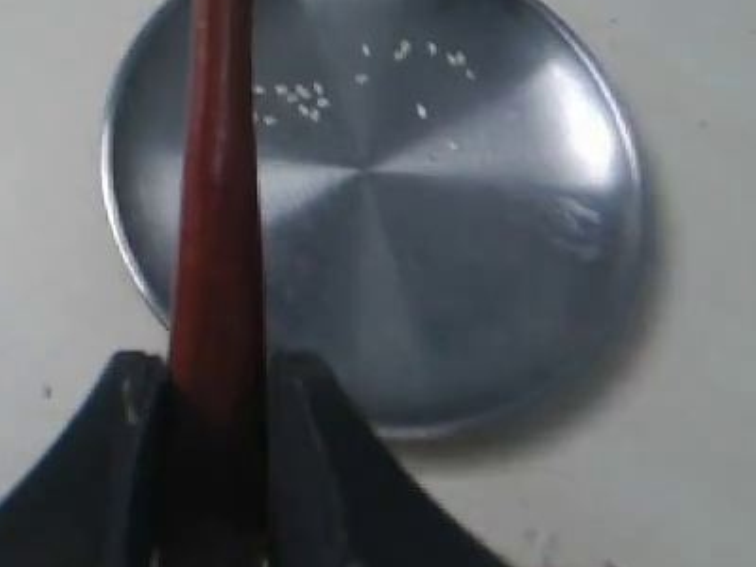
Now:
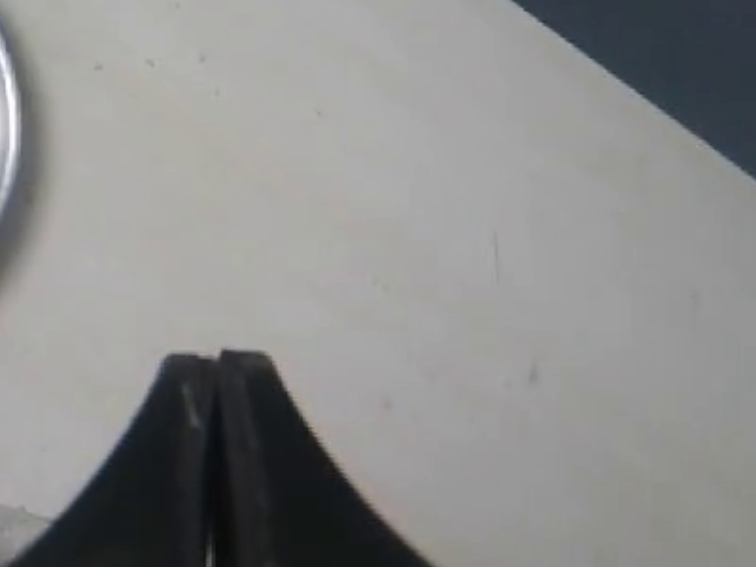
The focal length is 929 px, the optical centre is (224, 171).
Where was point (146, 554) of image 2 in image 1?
on the gripper
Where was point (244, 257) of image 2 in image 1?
out of view
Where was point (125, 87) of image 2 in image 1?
[742, 140]
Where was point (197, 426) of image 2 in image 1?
on the gripper
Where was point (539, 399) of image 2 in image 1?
out of view
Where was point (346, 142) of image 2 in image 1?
out of view
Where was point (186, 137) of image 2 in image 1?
out of view
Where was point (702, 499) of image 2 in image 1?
out of view
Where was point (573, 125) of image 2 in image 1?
out of view
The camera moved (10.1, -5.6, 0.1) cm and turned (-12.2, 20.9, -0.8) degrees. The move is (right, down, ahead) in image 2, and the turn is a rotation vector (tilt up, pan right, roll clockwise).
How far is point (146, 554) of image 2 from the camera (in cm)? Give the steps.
Match in image 1: it moves with the camera, so can't triangulate
Estimated depth ~ 7.3 cm
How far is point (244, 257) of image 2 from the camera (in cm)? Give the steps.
Match in image 1: out of view, so can't triangulate
Estimated depth ~ 40.2 cm
